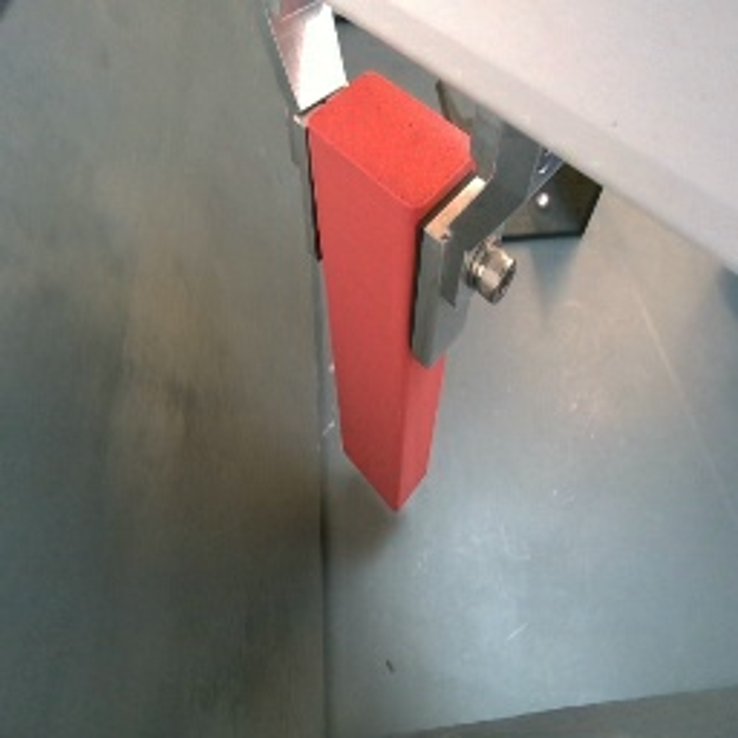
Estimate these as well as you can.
Q1. Distance of the point at column 21, row 370 from the lens?
A1. The estimated depth of the point at column 21, row 370 from the camera is 16.9 centimetres.

Q2. how far away is the point at column 338, row 113 from the camera in this shot
A2. The range from the camera to the point at column 338, row 113 is 12.3 centimetres.

Q3. How far would I have to move to get from the point at column 448, row 514 to the point at column 309, row 376 in a straight line?
A3. The straight-line distance between the point at column 448, row 514 and the point at column 309, row 376 is 10.7 centimetres.

Q4. Need to know how much deeper the point at column 448, row 514 is than the point at column 540, row 693.
A4. From the camera, the point at column 448, row 514 is more distant than the point at column 540, row 693 by 4.0 centimetres.

Q5. Which object has the greater depth, the point at column 347, row 194 or the point at column 309, row 376?
A5. Of the point at column 347, row 194 and the point at column 309, row 376, the one farther from the camera is the point at column 309, row 376.

Q6. How far is it from the point at column 338, row 113 over to the point at column 21, row 370?
A6. From the point at column 338, row 113 to the point at column 21, row 370 it is 14.1 centimetres.

Q7. How far is the point at column 416, row 670 from where the picture was taken?
A7. The estimated depth of the point at column 416, row 670 from the camera is 23.2 centimetres.

Q8. I'd like to know the distance between the point at column 416, row 670 and the point at column 540, row 693.
A8. The segment joining the point at column 416, row 670 and the point at column 540, row 693 has a length of 6.3 centimetres.

